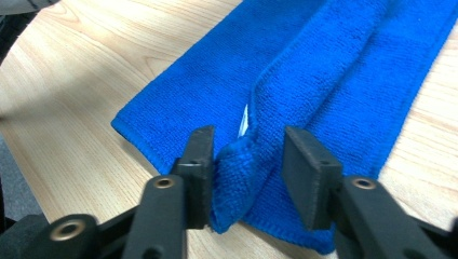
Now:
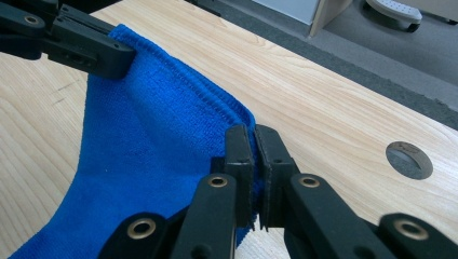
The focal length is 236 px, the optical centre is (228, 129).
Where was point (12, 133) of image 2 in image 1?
out of view
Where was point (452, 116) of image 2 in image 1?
out of view
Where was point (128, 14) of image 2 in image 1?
out of view
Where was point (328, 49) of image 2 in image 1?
out of view
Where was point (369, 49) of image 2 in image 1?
out of view
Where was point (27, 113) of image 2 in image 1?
out of view
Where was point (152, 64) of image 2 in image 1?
moved
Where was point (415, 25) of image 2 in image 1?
out of view
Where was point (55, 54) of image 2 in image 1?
moved
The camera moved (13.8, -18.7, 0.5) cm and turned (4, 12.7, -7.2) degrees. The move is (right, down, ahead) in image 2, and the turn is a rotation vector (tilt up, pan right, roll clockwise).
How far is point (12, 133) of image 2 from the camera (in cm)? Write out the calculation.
Same point in image 1: out of view, so can't triangulate
Depth by eye: about 27.6 cm
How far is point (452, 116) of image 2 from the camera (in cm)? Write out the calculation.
Same point in image 1: out of view, so can't triangulate
Depth by eye: about 106.2 cm
